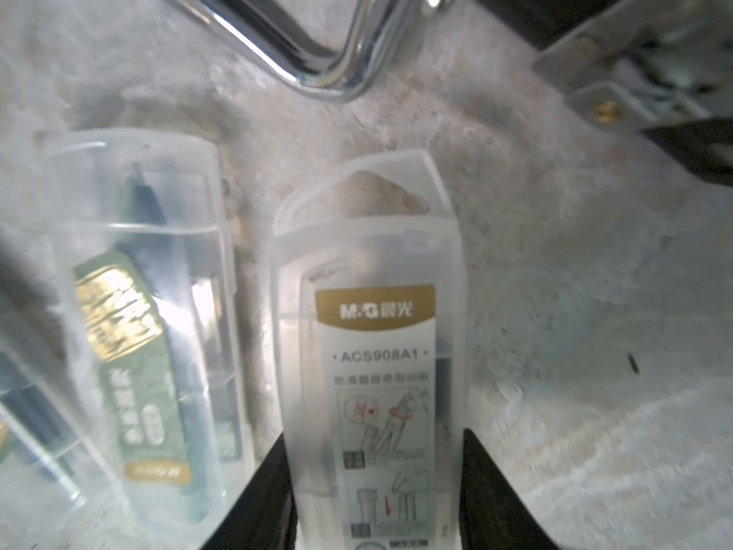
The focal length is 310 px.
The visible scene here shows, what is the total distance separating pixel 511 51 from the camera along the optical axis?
0.260ft

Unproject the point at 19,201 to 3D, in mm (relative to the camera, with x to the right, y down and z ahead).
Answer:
(-105, -21, 94)

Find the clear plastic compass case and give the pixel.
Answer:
[374,334]

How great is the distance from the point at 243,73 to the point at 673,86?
0.322 ft

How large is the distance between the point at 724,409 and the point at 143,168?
208 millimetres

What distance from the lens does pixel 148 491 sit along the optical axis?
104mm

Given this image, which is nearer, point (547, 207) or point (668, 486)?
point (547, 207)

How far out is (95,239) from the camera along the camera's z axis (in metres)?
0.091

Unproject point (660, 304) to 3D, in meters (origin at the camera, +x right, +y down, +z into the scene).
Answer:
(0.097, 0.009, 0.100)

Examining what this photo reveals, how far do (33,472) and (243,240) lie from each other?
0.125 metres

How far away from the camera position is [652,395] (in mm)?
110

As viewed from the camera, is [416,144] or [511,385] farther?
[511,385]

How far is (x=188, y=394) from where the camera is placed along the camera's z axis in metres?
0.095

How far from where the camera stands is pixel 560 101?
0.271 feet

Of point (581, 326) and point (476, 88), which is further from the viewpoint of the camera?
point (581, 326)

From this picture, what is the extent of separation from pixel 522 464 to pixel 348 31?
5.89 inches

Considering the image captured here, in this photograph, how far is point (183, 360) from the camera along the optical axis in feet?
0.304

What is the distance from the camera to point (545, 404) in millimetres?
112
